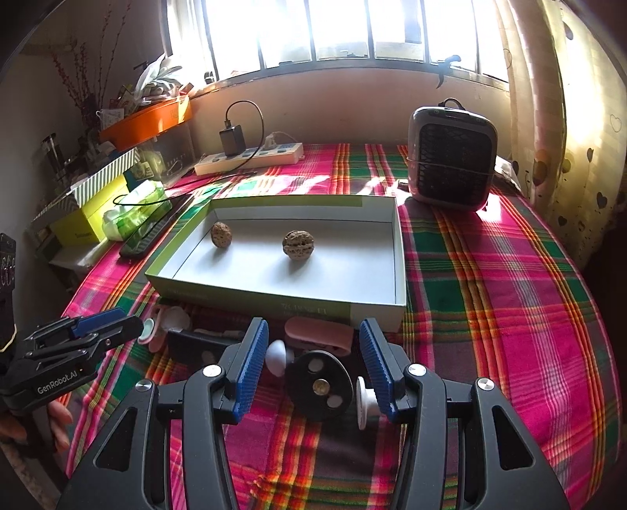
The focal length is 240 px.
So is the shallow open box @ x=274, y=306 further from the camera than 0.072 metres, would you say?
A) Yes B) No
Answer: A
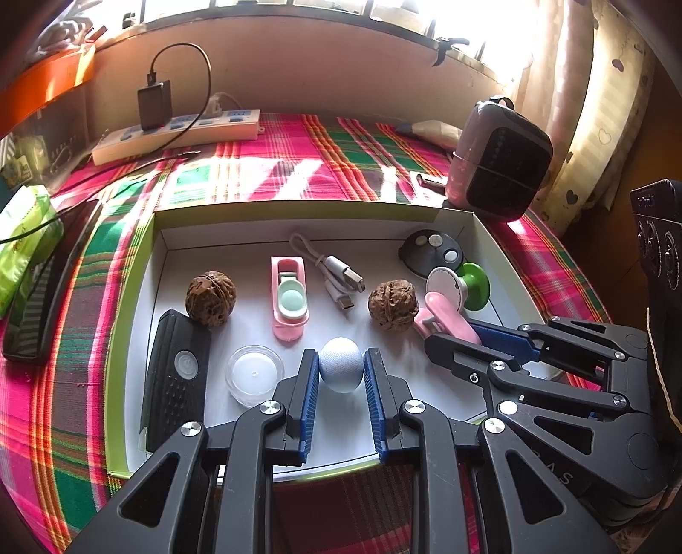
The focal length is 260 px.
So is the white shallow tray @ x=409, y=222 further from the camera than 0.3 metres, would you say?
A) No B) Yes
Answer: A
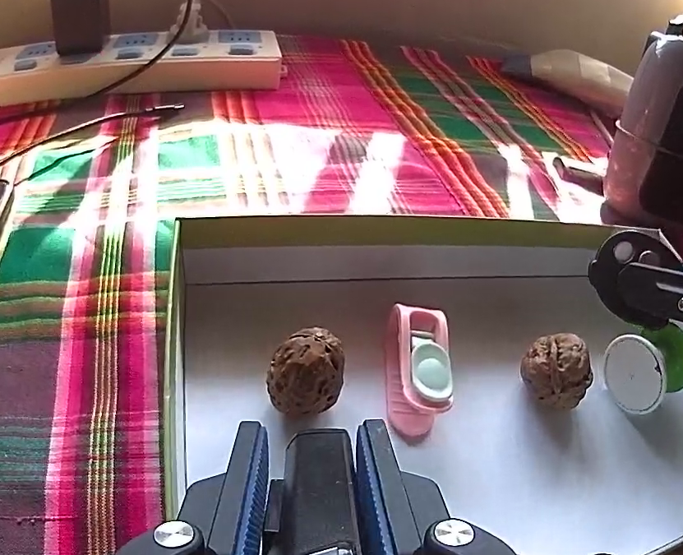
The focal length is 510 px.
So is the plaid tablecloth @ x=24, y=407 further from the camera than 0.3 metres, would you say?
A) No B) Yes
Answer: A
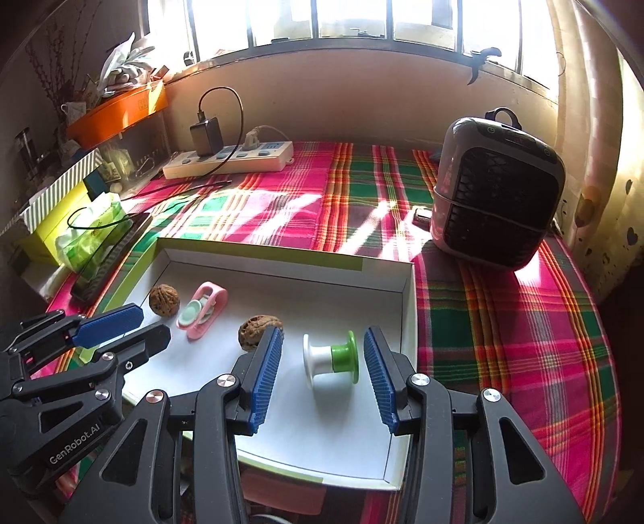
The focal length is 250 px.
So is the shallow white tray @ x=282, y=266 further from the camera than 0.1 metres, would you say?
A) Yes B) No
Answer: A
